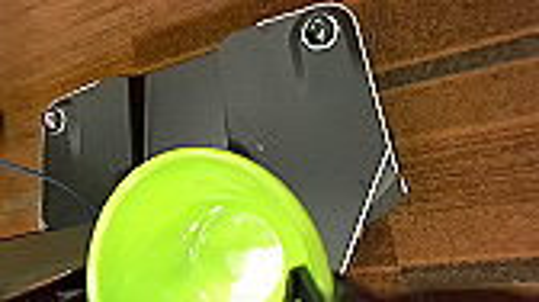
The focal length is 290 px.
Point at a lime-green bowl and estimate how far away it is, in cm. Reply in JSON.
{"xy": [203, 232], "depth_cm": 17.5}
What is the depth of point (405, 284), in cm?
63.9
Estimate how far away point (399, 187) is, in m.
0.396
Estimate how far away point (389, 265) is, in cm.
64.9
